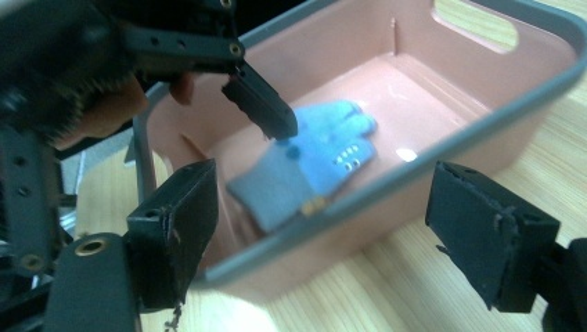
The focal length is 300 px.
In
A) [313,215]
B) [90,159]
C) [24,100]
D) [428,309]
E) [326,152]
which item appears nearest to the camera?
[24,100]

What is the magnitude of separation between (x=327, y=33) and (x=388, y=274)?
8.66 inches

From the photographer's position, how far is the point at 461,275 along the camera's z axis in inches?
7.37

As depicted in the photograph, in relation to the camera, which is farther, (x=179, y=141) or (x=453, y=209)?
(x=179, y=141)

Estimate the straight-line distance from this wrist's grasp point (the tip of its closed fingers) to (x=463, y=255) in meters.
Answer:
0.052

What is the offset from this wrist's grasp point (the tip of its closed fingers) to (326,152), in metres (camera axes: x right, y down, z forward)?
(0.018, -0.017, 0.134)

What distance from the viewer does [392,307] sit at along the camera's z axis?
0.189 metres

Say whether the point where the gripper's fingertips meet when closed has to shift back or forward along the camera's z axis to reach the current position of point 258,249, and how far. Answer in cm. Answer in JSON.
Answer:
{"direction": "forward", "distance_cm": 2.9}

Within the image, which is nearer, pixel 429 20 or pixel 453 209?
pixel 453 209

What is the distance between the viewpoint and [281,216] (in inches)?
8.53

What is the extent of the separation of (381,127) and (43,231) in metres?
0.241

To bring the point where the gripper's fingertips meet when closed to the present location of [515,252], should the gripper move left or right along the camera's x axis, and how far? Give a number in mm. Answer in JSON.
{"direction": "right", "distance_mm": 40}

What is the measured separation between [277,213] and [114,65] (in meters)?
0.139

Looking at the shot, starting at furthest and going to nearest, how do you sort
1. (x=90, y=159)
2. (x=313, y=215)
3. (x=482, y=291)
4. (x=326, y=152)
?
(x=90, y=159) > (x=326, y=152) > (x=313, y=215) > (x=482, y=291)

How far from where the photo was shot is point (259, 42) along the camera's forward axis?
27.1 cm

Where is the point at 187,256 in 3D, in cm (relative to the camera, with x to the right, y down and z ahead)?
(-2.7, 2.3, 7.6)

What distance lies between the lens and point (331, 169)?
236 millimetres

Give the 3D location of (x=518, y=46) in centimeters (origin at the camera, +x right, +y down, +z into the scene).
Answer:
(14.8, -7.9, 19.6)

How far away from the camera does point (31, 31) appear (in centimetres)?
10.0

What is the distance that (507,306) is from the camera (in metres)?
0.068

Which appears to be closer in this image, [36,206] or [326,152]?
[36,206]

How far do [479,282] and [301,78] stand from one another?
0.265 meters

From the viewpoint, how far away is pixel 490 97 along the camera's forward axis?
0.237 metres

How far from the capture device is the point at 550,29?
6.85 inches

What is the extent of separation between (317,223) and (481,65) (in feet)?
0.634

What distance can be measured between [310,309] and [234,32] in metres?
0.177

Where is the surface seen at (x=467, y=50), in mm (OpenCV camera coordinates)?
(139, -92, 238)
